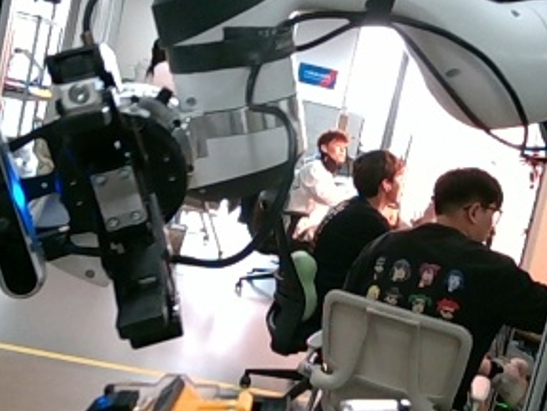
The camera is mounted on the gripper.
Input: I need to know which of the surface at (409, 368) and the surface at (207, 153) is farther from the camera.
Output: The surface at (409, 368).
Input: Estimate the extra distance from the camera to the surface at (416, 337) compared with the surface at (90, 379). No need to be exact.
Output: 0.7m.
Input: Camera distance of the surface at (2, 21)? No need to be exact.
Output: 1.3m.
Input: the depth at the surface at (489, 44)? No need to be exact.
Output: 0.6m.
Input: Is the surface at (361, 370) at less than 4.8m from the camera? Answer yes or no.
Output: Yes.
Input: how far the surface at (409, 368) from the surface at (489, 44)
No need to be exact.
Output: 1.8m.
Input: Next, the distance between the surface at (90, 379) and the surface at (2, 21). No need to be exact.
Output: 0.7m.
